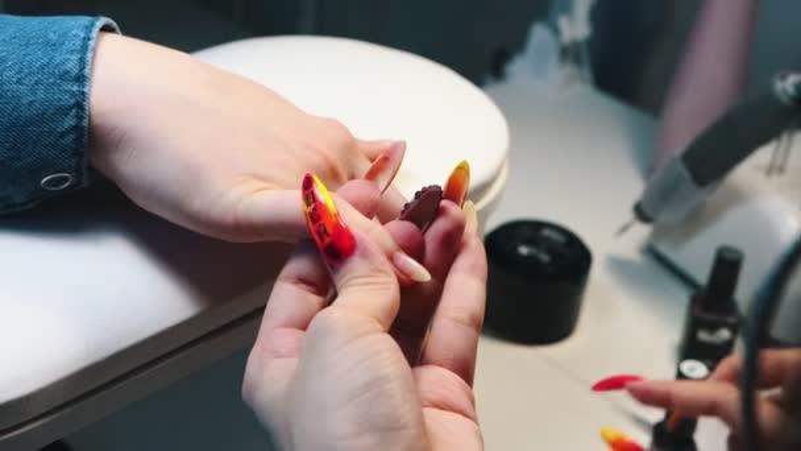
To grasp the electric nail drill handpiece, the gripper must open about 2.8 cm.
At full length, the bottle cap at [723, 280] measures close to 3.7 cm.
The black nail polish bottle at [714, 311] has a width of 2.9 cm.
As the crow flies, the black nail polish bottle at [714, 311] to the bottle cap at [723, 280] is 2.6 cm.
The distance from the camera to the black nail polish bottle at [714, 311] comes out to 81.9 cm.
For the bottle cap at [723, 280], the width is 1.5 cm.
